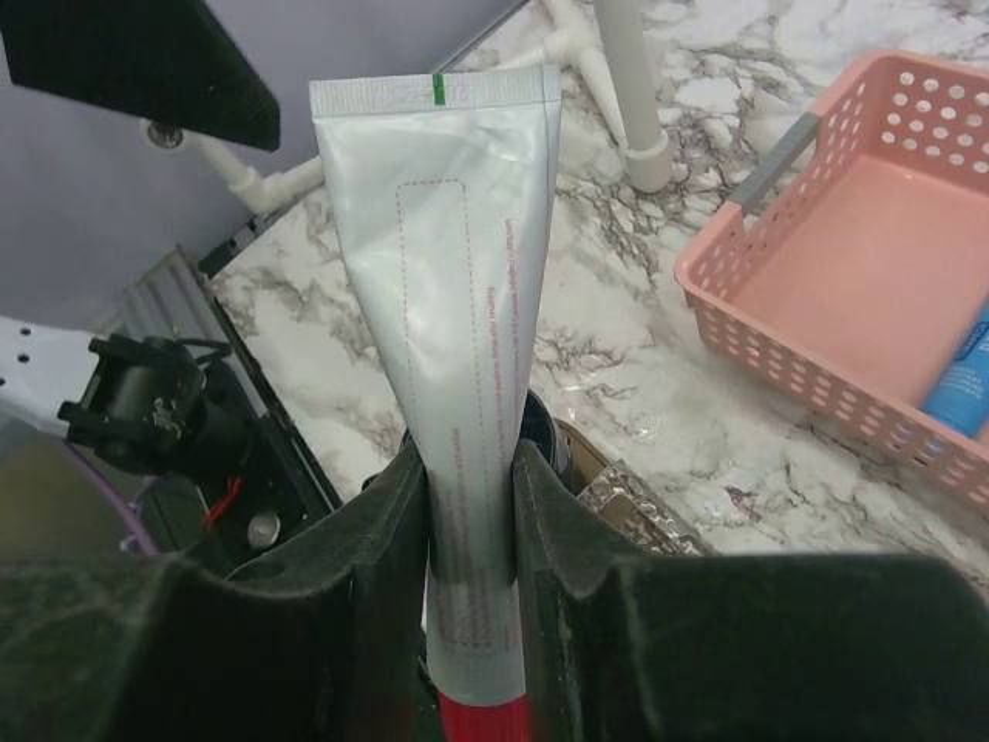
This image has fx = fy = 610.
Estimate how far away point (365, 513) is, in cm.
9.7
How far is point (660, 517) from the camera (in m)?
0.277
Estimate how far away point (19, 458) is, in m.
0.614
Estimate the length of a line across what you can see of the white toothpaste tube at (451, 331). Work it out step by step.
Physical size ≈ 14.0 cm
Edges: (434, 77), (477, 706)
Size in pixels = sqrt((477 - 434)^2 + (706 - 77)^2) = 630 px
